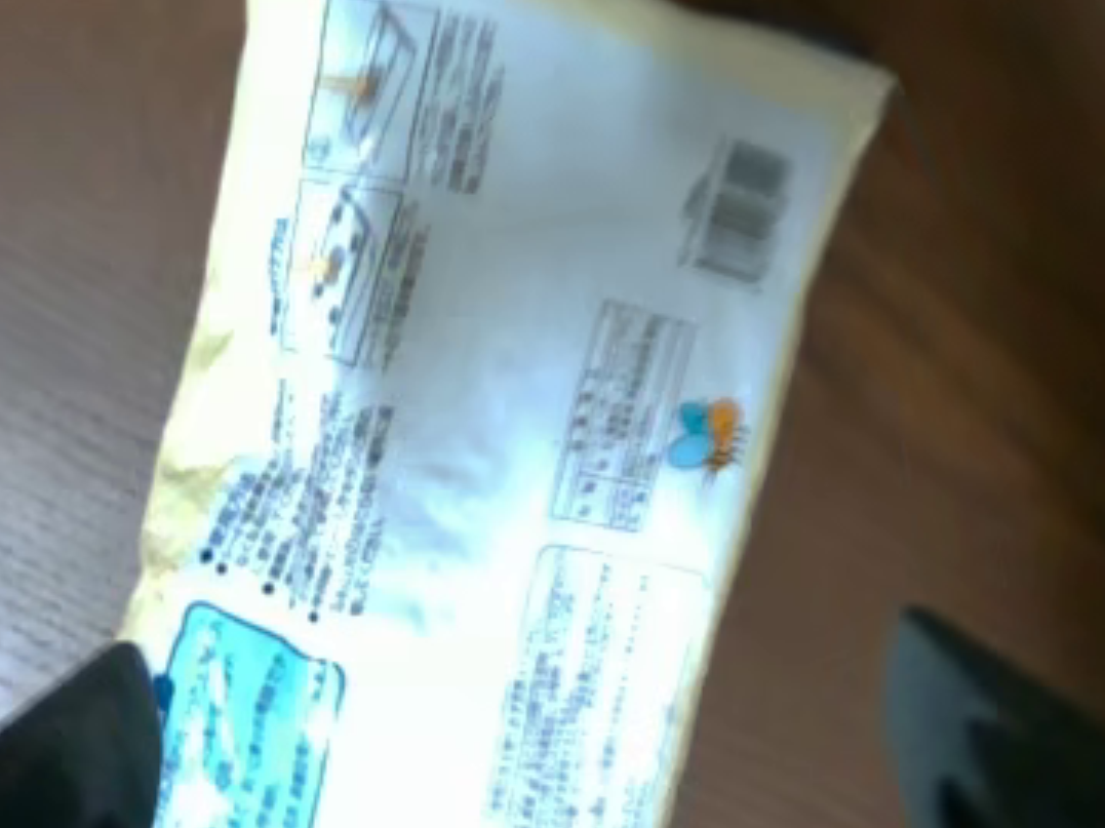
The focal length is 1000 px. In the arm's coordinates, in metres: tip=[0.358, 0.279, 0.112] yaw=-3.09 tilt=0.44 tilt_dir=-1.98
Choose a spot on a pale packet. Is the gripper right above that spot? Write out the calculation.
Pale packet: pixel (478, 386)
Spot straight below the gripper: (394, 513)
Offset right in the picture ≈ 0.016 m
Offset up in the picture ≈ 0.024 m
Picture right, in the arm's axes = (cos(yaw), sin(yaw)) = (cos(-3.09), sin(-3.09)) = (-0.999, -0.052)
Picture up, in the arm's axes = (-sin(yaw), cos(yaw)) = (0.052, -0.999)
Move = offset right * picture right + offset up * picture up = 0.016 * (-0.999, -0.052) + 0.024 * (0.052, -0.999) = (-0.015, -0.025) m
Target = tip + move = (0.358, 0.279) + (-0.015, -0.025) = (0.343, 0.254) m
Distance to move = sqrt((-0.015)^2 + (-0.025)^2) = 0.029 m
Lined up (within 0.02 m)? 0.029 >= 0.02, so no
